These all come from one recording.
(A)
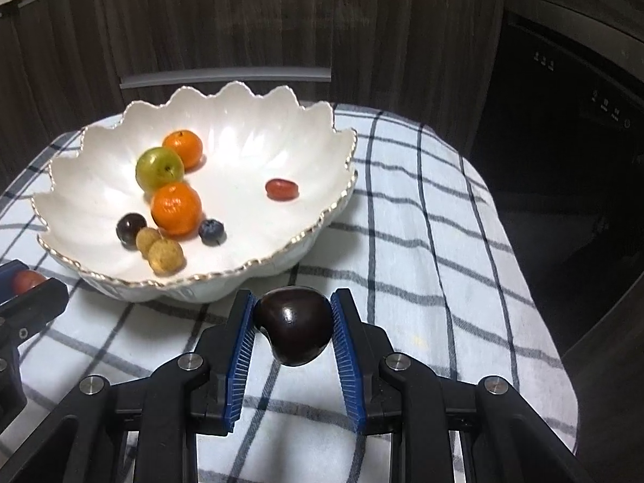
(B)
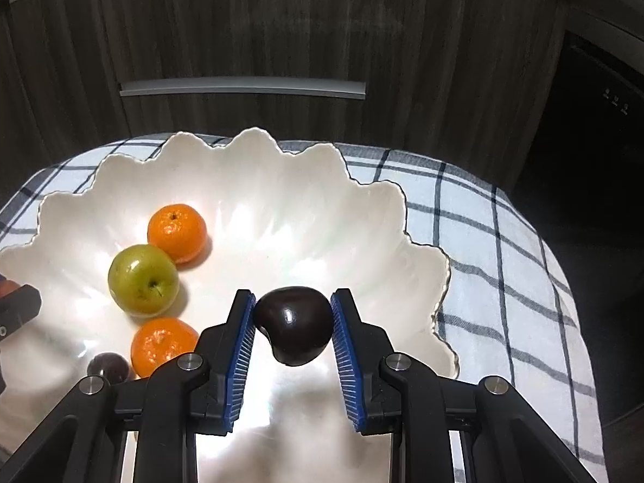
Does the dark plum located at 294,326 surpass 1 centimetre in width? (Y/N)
Y
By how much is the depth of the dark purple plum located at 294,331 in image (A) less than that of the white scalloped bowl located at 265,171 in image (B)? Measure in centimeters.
15.6
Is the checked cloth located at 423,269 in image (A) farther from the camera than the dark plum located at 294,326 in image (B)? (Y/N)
Y
